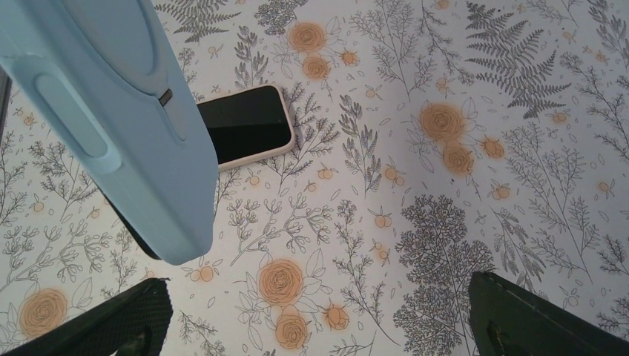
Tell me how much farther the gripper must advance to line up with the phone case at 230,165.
Around 8.0 inches.
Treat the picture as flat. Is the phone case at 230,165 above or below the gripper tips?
Above.
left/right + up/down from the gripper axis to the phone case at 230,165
3.5 inches to the left; 1.7 inches down.
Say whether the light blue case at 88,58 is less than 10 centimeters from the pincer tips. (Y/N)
Y.
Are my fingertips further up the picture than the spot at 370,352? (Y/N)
Y.
